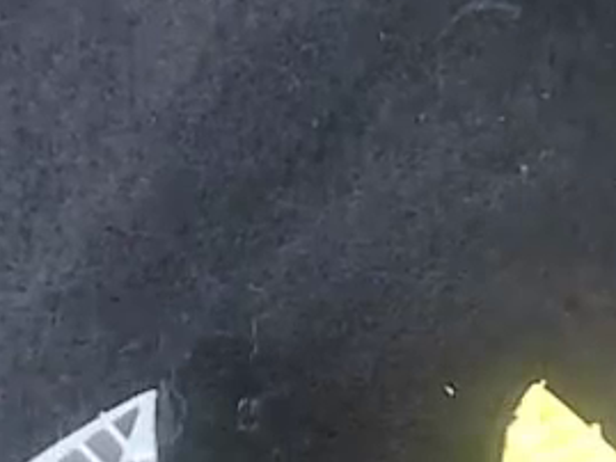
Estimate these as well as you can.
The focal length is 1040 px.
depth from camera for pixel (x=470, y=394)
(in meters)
0.143 meters.

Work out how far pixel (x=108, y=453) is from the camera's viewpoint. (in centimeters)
11.0 centimeters.

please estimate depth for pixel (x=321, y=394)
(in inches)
5.6 inches.

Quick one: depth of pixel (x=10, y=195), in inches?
5.3 inches.

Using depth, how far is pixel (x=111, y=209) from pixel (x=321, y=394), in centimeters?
3.8 centimeters.

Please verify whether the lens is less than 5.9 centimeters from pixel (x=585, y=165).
No.

